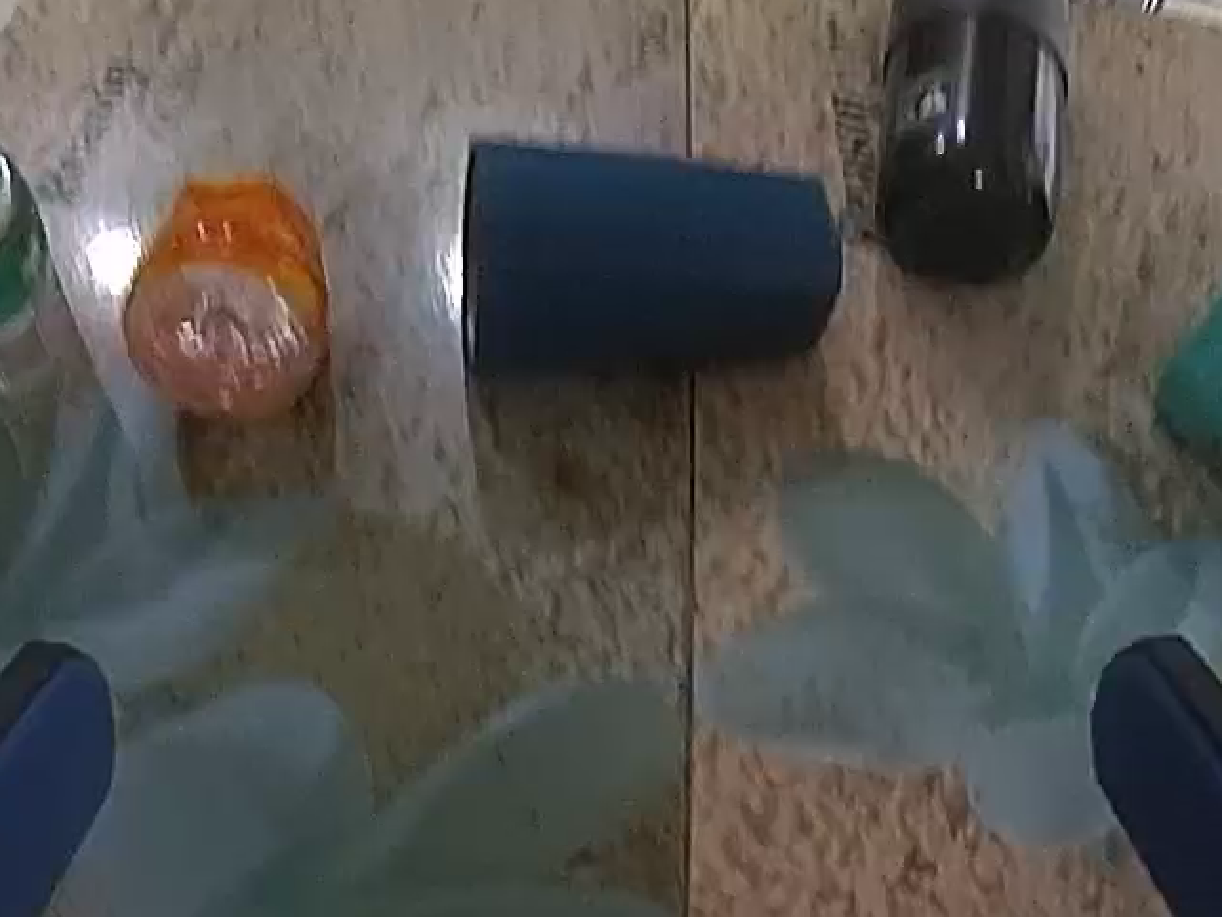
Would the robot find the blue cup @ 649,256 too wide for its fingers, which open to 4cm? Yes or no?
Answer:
yes
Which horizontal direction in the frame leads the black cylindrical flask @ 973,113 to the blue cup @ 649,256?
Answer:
left
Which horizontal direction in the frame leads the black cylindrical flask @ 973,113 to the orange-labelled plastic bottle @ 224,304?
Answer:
left
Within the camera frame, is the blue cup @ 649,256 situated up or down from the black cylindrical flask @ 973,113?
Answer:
down
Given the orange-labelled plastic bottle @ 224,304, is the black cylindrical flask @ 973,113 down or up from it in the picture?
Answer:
up
